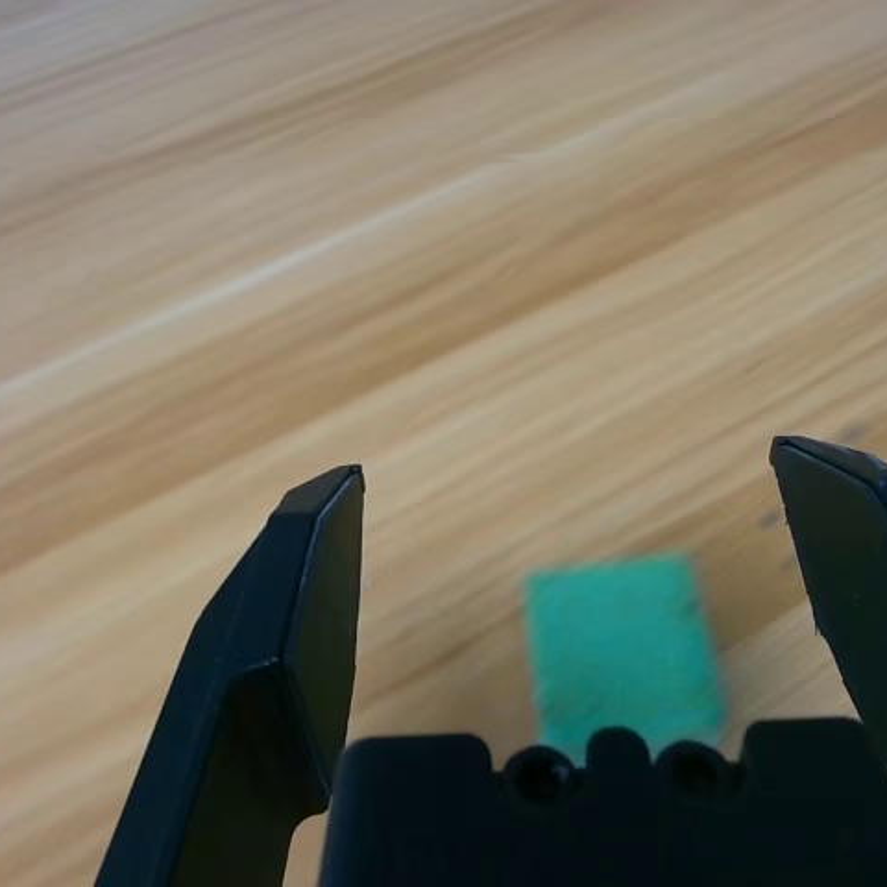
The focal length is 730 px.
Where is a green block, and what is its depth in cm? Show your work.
Location: (621, 647)
Edge pixels: (534, 670), (714, 649)
Size in the image = √((714 - 534)² + (670 - 649)²) = 181 px
Actual size ≈ 5.1 cm
Distance = focal length × actual size / size in the image = 730 × 5.1 / 181 = 20.6 cm
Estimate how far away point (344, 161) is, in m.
0.347
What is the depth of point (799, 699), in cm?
19.4
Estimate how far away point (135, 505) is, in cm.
25.0
